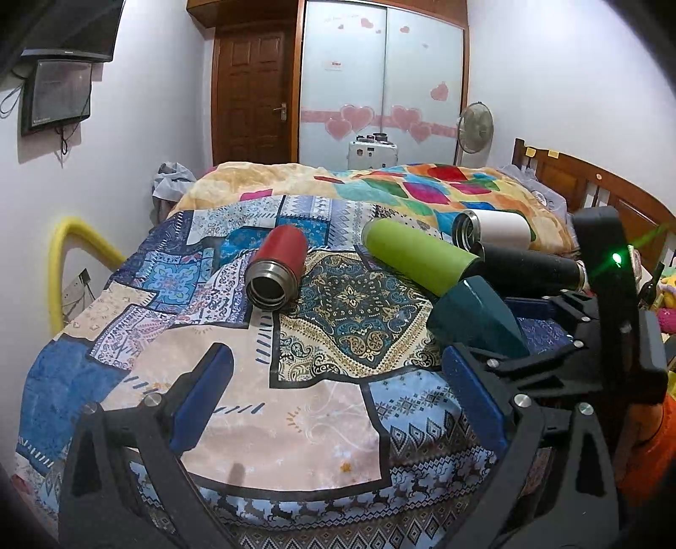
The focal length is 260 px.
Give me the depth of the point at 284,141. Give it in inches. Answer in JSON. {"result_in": 95.7}
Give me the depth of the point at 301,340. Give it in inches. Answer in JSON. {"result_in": 9.1}
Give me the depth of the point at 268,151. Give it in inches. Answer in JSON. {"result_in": 97.1}
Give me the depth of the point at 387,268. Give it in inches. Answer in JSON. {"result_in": 13.9}
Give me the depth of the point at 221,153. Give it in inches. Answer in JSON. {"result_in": 94.5}
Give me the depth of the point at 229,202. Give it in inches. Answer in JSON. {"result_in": 25.3}
